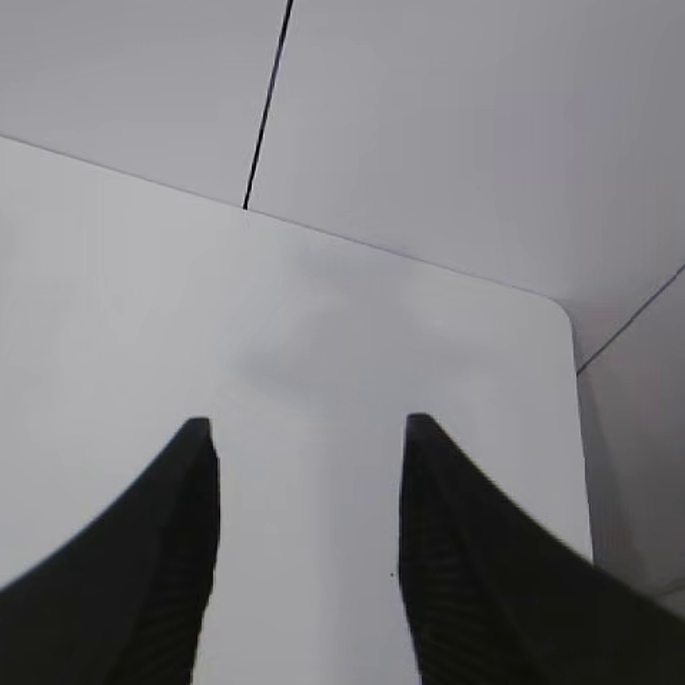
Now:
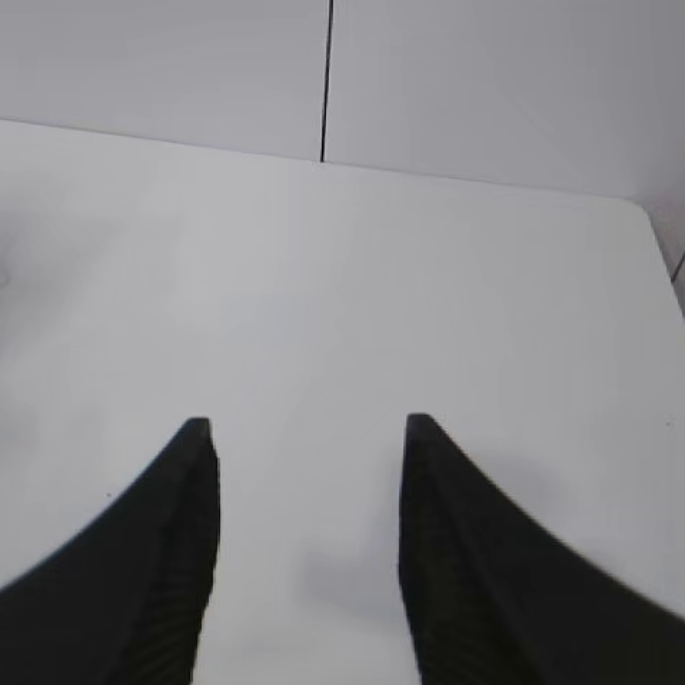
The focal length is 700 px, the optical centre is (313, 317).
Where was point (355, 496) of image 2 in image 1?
out of view
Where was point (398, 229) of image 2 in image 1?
[318, 323]
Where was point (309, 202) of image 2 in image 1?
[226, 273]
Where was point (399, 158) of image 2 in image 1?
[332, 218]
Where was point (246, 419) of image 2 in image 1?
hidden
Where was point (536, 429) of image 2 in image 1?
hidden
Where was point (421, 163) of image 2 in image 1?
[354, 228]
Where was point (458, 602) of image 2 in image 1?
on the gripper
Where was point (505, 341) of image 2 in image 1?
hidden
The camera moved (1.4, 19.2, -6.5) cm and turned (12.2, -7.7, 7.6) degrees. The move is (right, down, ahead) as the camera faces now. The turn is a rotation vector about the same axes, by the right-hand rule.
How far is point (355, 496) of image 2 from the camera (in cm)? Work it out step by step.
Match in image 1: out of view, so can't triangulate
Depth by eye ≈ 41.3 cm
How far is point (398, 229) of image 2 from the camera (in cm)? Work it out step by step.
Match in image 1: (318, 323)
Lens distortion: small
Corrected for the turn = (318, 323) rotated by (-12.2, 7.7, -7.6) degrees = (425, 468)
Shift in y = 468 − 229 = 239 px
Pixels from centre = 468 − 317 = 151 px
Depth = (focal length × move down − pixels from centre × move ahead) / shift = (700 × 19.2 − 151 × (-6.5)) / 239 = (13440 − (-981.5)) / 239 = 14421.5 / 239 = 60.3 cm
